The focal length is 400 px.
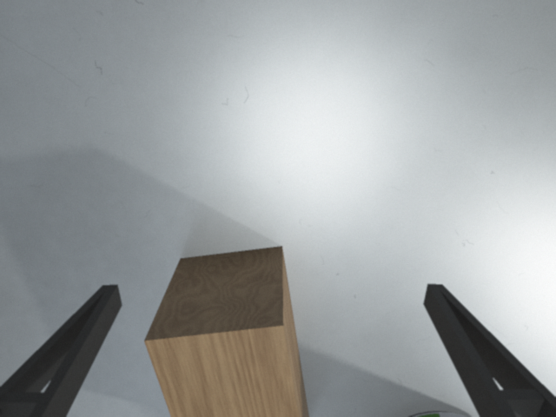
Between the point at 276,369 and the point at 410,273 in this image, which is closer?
the point at 276,369

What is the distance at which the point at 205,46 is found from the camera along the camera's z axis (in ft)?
0.532

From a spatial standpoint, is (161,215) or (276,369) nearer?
(276,369)

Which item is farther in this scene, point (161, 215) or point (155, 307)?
point (155, 307)

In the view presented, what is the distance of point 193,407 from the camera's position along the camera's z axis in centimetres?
16.2

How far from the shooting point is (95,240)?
0.652 feet

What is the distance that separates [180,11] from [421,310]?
0.185 m

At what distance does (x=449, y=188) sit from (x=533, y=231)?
5.0 centimetres

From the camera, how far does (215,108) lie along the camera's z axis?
0.172 m

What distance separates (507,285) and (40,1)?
25.0 centimetres

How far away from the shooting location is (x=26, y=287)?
8.28 inches

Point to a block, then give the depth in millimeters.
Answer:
(228, 338), 148 millimeters

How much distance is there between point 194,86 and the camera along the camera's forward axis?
0.553 feet

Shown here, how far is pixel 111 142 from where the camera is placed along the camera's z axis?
0.586ft

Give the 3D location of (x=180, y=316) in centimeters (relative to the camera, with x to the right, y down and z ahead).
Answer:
(-3.9, 4.3, 15.9)

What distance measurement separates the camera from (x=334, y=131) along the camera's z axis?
0.176 meters

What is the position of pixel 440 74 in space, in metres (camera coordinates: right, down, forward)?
(0.068, -0.056, 0.166)

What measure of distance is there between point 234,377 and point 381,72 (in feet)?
0.447
